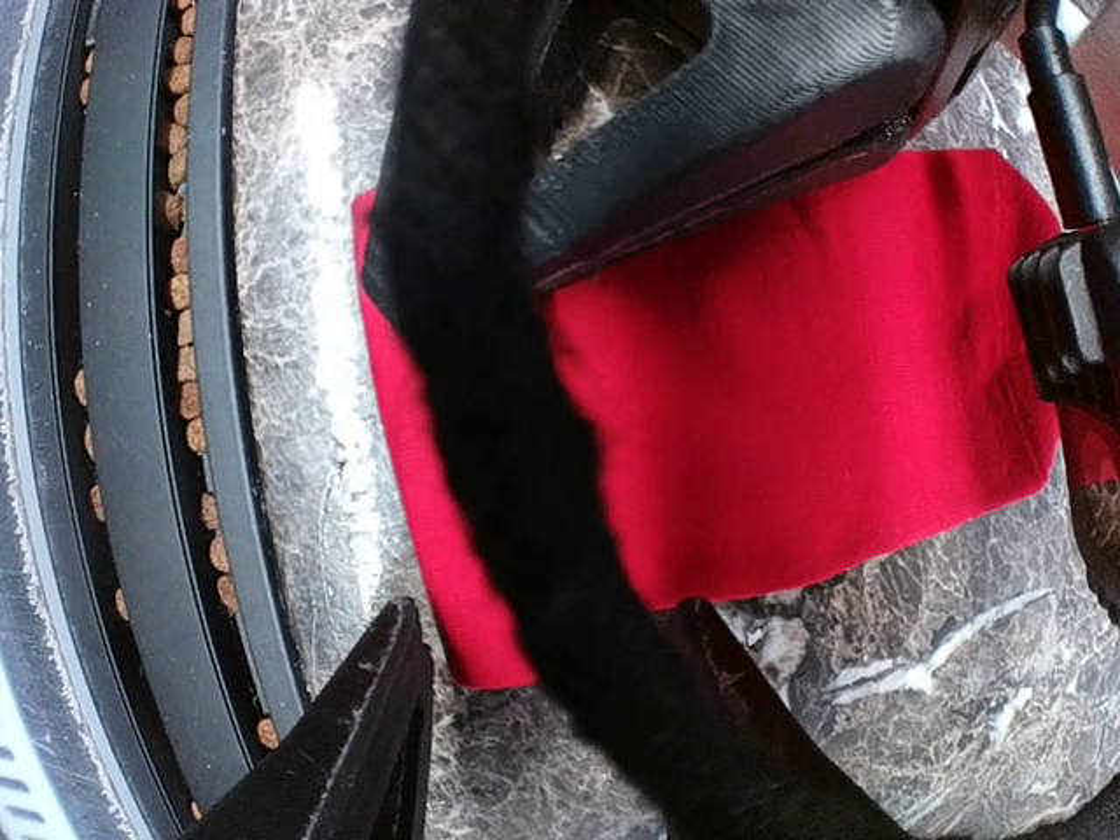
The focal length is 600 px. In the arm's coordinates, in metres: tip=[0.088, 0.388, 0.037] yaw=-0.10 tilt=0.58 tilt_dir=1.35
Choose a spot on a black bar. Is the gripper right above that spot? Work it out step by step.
Black bar: at (83, 569)
Going straight down, the gripper lands at: (541, 590)
Error right in the image ~ -0.100 m
Error up in the image ~ -0.004 m
Image right, in the arm's axes = (cos(yaw), sin(yaw)) = (cos(-0.10), sin(-0.10)) = (0.995, -0.100)
Image up, in the arm's axes = (-sin(yaw), cos(yaw)) = (0.100, 0.995)
Move = error right * image right + error up * image up = -0.100 * (0.995, -0.100) + (-0.004) * (0.100, 0.995) = (-0.100, 0.006) m
New position = tip + move = (0.088, 0.388) + (-0.100, 0.006) = (-0.012, 0.394) m
Distance to move = sqrt((-0.100)**2 + 0.006**2) = 0.100 m
Lined up (within 0.02 m)? 0.100 >= 0.02, so no
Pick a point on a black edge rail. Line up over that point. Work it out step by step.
Black edge rail: at (231, 445)
Going straight down, the gripper lands at: (541, 590)
Error right in the image ~ -0.059 m
Error up in the image ~ 0.024 m
Image right, in the arm's axes = (cos(yaw), sin(yaw)) = (cos(-0.10), sin(-0.10)) = (0.995, -0.100)
Image up, in the arm's axes = (-sin(yaw), cos(yaw)) = (0.100, 0.995)
Move = error right * image right + error up * image up = -0.059 * (0.995, -0.100) + 0.024 * (0.100, 0.995) = (-0.056, 0.030) m
New position = tip + move = (0.088, 0.388) + (-0.056, 0.030) = (0.032, 0.418) m
Distance to move = sqrt((-0.056)**2 + 0.030**2) = 0.064 m
Lined up before moving (within 0.02 m)? 0.064 >= 0.02, so no
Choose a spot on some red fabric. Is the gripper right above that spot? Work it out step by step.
Red fabric: at (802, 385)
Going straight down, the gripper lands at: (541, 590)
Error right in the image ~ 0.048 m
Error up in the image ~ 0.036 m
Image right, in the arm's axes = (cos(yaw), sin(yaw)) = (cos(-0.10), sin(-0.10)) = (0.995, -0.100)
Image up, in the arm's axes = (-sin(yaw), cos(yaw)) = (0.100, 0.995)
Move = error right * image right + error up * image up = 0.048 * (0.995, -0.100) + 0.036 * (0.100, 0.995) = (0.051, 0.031) m
New position = tip + move = (0.088, 0.388) + (0.051, 0.031) = (0.139, 0.419) m
Distance to move = sqrt(0.051**2 + 0.031**2) = 0.060 m
Lined up (within 0.02 m)? 0.060 >= 0.02, so no
